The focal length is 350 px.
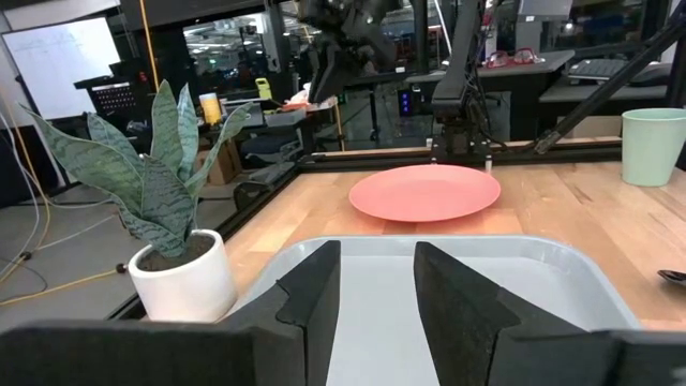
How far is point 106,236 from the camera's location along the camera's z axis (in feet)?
9.274

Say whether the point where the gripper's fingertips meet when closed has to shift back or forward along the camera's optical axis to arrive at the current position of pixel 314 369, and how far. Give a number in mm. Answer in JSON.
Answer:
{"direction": "back", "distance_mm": 43}

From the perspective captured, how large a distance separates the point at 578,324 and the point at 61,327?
1.203 ft

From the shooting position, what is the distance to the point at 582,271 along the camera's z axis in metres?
0.343

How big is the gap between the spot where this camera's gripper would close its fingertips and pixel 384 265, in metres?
0.325

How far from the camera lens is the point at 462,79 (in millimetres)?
670

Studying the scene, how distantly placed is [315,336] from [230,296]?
0.356m

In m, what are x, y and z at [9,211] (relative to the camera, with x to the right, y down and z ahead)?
(-3.649, 0.165, 3.719)

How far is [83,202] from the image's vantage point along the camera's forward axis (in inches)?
148.94

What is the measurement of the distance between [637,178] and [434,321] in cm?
64.2

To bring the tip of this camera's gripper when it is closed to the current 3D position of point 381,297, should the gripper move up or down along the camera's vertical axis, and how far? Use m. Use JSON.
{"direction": "down", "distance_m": 0.088}

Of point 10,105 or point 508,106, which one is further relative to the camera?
point 10,105

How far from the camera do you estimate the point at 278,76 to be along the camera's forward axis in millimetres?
2544

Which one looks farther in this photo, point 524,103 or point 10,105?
point 10,105

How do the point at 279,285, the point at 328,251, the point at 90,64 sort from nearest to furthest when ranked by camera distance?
the point at 279,285 → the point at 328,251 → the point at 90,64

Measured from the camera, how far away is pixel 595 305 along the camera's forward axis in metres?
0.306

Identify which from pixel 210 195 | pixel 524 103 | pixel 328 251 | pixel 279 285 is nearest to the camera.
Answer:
pixel 279 285

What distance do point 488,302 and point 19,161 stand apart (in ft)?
15.430

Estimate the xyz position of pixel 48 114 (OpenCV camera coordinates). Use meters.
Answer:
(-2.843, -0.787, 3.279)

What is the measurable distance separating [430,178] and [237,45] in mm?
2948

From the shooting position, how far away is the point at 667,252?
0.383 metres

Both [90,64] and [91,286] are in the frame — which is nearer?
[91,286]

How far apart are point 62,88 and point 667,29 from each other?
13.461 feet

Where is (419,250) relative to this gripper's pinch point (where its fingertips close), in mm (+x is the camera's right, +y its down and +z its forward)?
(12, -3, -7)

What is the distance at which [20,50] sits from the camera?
10.133ft

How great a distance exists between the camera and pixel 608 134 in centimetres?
76.9

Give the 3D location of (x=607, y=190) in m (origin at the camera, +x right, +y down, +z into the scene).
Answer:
(0.417, -0.010, 0.549)
